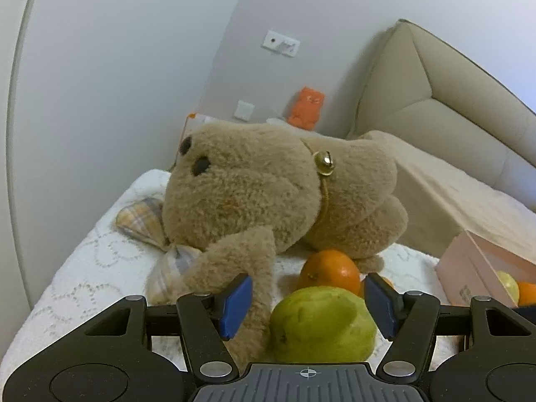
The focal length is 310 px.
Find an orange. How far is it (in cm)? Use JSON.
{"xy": [327, 268], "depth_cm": 21.8}
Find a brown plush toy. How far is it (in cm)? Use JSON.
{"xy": [247, 191], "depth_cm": 18.9}
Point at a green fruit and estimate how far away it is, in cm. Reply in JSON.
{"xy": [318, 324], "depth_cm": 15.5}
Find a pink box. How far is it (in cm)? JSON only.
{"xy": [466, 268], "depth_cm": 31.6}
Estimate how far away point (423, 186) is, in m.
0.85
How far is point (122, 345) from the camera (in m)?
0.06
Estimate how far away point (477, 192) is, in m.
1.04
